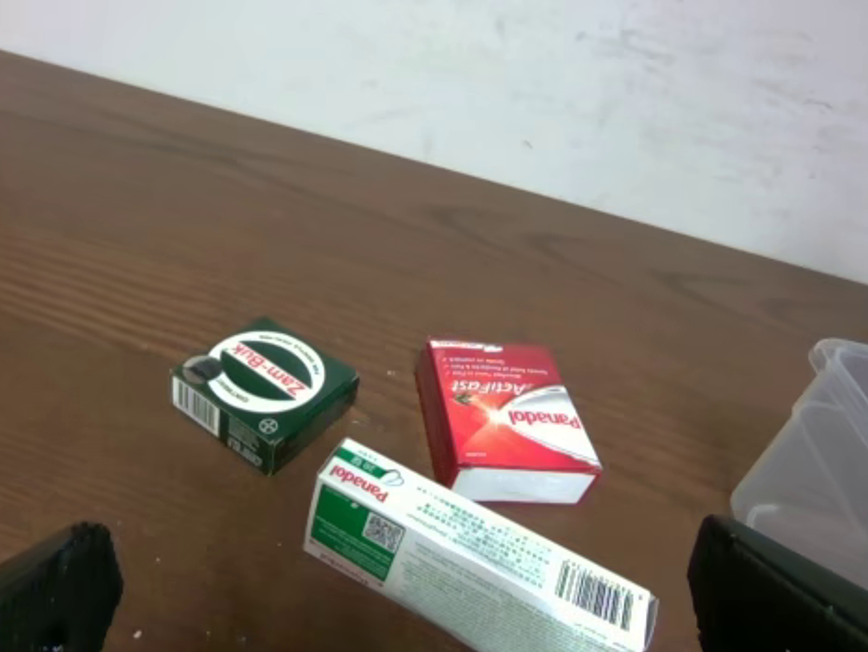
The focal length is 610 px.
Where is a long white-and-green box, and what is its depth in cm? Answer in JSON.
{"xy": [520, 597], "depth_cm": 20.0}
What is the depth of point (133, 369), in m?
0.309
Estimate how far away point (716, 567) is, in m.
0.088
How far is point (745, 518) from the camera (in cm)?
30.8
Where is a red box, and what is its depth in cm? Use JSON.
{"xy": [507, 438], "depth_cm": 28.1}
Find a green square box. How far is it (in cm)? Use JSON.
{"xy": [263, 390], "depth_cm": 27.9}
